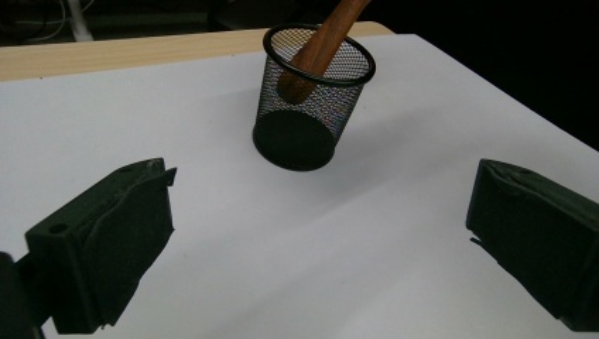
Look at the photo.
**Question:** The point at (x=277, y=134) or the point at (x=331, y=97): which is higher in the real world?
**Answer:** the point at (x=331, y=97)

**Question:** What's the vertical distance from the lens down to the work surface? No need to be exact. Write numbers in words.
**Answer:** twenty-one centimetres

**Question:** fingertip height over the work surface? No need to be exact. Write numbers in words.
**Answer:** thirteen centimetres

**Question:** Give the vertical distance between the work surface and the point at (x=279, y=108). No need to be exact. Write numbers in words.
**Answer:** six centimetres

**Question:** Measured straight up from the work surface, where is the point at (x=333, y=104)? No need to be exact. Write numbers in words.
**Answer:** eight centimetres

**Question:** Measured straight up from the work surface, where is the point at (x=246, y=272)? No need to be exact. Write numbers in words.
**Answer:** zero centimetres

